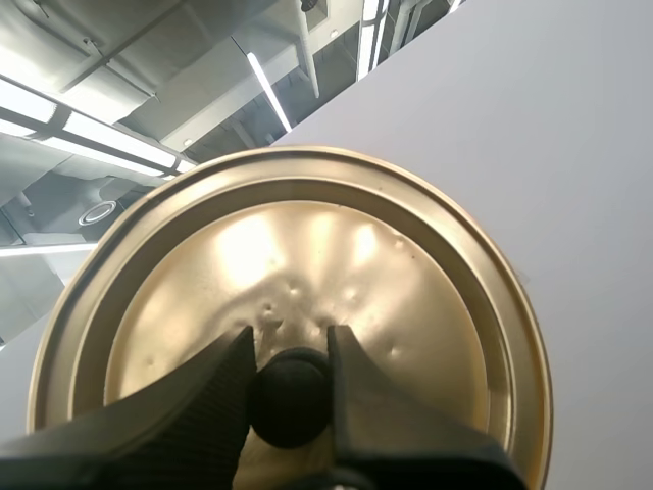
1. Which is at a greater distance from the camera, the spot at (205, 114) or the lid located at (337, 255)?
spot at (205, 114)
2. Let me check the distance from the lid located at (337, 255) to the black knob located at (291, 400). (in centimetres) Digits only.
5.3
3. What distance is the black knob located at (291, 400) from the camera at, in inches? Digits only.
4.6
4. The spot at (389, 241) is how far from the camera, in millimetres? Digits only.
148
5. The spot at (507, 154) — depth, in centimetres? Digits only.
44.0
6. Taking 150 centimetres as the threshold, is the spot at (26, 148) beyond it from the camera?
Yes.
